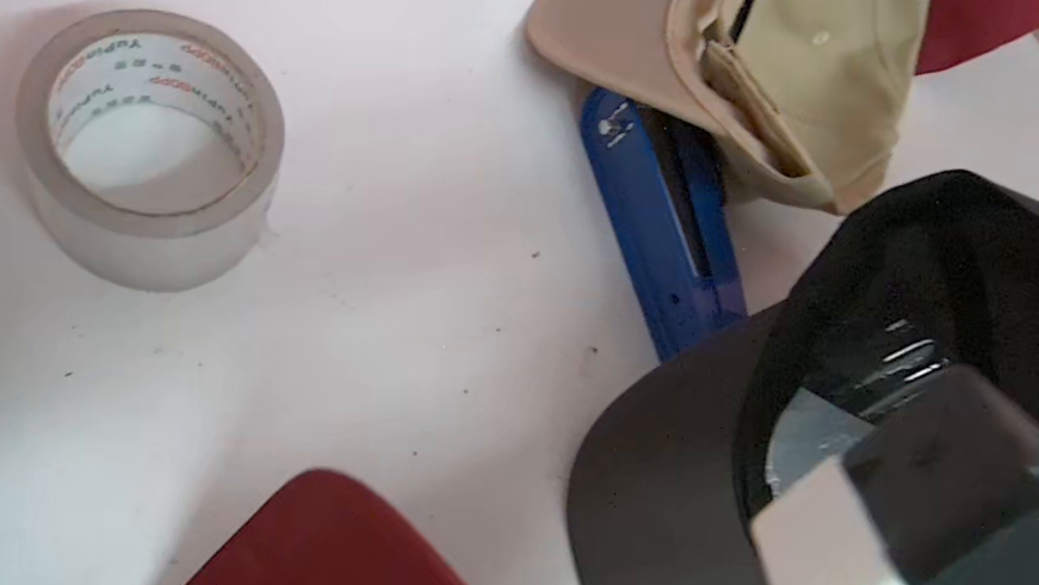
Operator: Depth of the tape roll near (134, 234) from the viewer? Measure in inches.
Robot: I'd say 11.5 in.
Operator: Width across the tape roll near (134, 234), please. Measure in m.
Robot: That'd be about 0.095 m.
